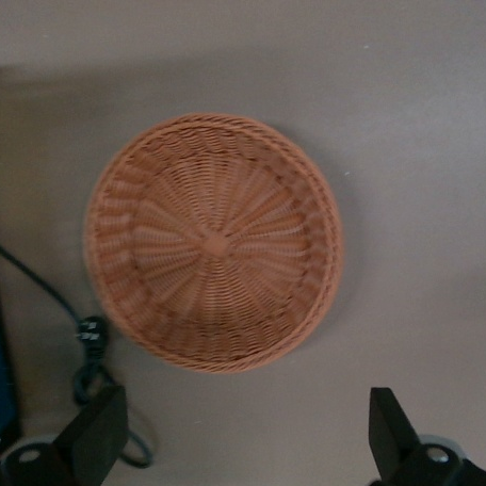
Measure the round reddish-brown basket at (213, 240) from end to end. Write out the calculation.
Actual size ≈ 29.0 cm
Opposite edges: (214, 114), (214, 371)
Apparent size = 371 - 114 = 257 px
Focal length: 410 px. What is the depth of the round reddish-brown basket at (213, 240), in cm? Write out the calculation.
Depth = focal length · actual size / apparent size = 410 · 29.0 / 257 = 46.3 cm
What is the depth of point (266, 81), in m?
0.477
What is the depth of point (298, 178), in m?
0.453
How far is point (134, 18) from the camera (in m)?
0.474
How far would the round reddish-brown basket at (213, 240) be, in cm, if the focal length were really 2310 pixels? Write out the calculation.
Depth = focal length · actual size / apparent size = 2310 · 29.0 / 257 = 260.7 cm
